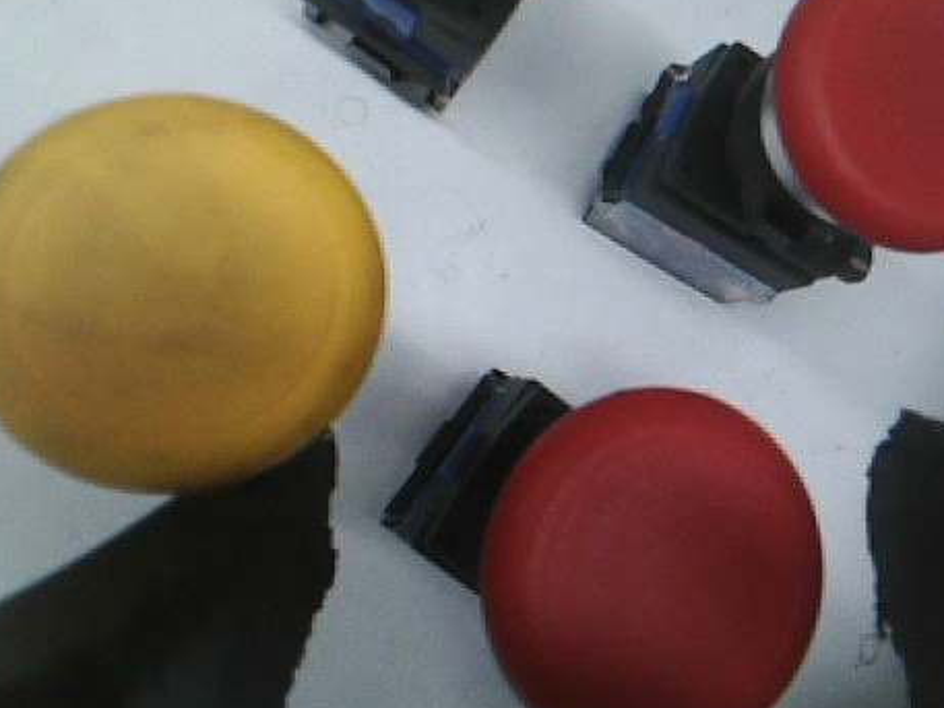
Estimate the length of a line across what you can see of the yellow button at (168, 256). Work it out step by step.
True size ≈ 3.7 cm
Endpoints: (168, 95), (168, 490)
Size in the image = 490 - 95 = 395 px
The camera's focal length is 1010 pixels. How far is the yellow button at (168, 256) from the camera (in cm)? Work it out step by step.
Distance = focal length · true size / size in the image = 1010 · 3.7 / 395 = 9.5 cm
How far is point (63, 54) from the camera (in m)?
0.16
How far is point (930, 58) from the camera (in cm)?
12.7
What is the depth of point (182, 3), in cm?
17.0
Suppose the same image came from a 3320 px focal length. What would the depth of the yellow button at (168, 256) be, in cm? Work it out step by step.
Distance = focal length · true size / size in the image = 3320 · 3.7 / 395 = 31.1 cm
